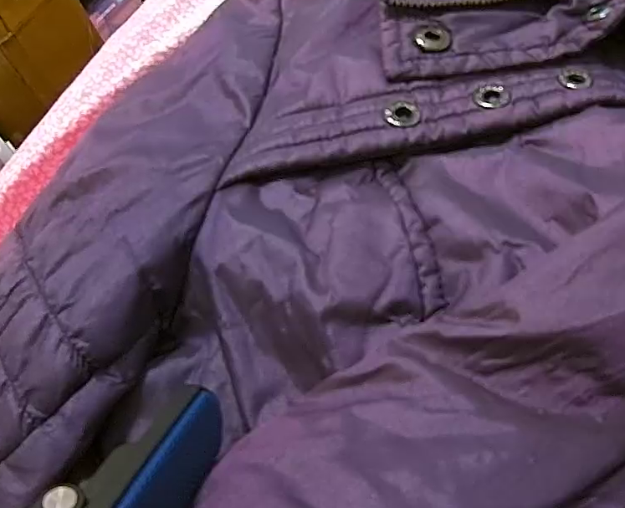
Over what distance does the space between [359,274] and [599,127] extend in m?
0.080

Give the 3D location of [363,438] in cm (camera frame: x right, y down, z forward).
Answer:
(0.9, 3.5, 9.4)

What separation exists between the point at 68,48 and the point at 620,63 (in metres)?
1.499

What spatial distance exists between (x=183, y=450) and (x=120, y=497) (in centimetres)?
2.2

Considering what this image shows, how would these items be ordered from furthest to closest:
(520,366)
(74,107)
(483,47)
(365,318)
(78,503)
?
(74,107)
(483,47)
(365,318)
(520,366)
(78,503)

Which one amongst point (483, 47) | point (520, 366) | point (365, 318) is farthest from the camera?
point (483, 47)

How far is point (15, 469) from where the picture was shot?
11.3cm

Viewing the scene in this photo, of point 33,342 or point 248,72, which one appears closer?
point 33,342

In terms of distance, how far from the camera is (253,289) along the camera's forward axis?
0.127 m

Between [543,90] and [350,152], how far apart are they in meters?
0.061

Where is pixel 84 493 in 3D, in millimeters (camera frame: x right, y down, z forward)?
(-42, 41, 77)

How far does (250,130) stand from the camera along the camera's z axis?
15.4 centimetres

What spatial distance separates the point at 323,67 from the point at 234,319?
3.49 inches

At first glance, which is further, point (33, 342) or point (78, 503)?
point (33, 342)

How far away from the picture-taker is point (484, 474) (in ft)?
0.273

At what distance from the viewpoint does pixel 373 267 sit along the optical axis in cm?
12.2

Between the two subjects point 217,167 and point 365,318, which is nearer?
point 365,318

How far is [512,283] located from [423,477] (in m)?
0.046

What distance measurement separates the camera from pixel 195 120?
16.4cm

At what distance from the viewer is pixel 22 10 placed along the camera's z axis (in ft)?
3.643

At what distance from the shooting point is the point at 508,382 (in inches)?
3.71

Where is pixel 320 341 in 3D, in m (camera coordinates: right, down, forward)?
(0.001, 0.020, 0.115)

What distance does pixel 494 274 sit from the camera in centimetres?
11.2
